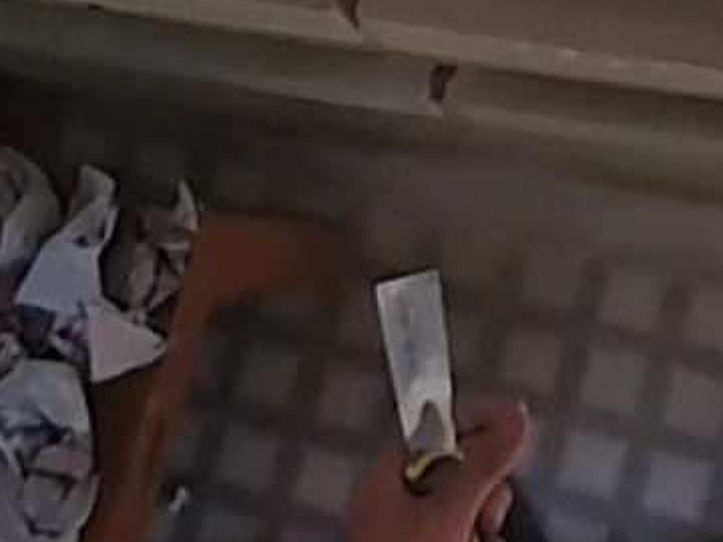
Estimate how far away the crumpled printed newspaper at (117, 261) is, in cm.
110.8
